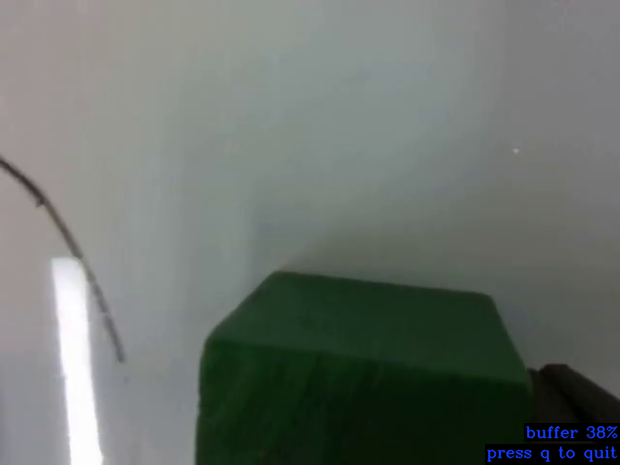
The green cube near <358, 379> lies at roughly 9.2 centimetres from the camera.
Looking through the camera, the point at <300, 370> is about 9.4 centimetres away.
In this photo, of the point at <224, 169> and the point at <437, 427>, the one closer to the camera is the point at <437, 427>.
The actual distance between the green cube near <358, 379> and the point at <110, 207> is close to 8.4 centimetres.
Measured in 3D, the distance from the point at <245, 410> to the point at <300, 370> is 1.2 centimetres.
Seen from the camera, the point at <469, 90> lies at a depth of 12.7 centimetres.
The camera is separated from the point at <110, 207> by 14.6 centimetres.
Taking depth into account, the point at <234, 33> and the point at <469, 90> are 5.3 centimetres apart.
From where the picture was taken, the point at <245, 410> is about 9.7 centimetres away.
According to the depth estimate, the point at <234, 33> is 13.4 centimetres from the camera.
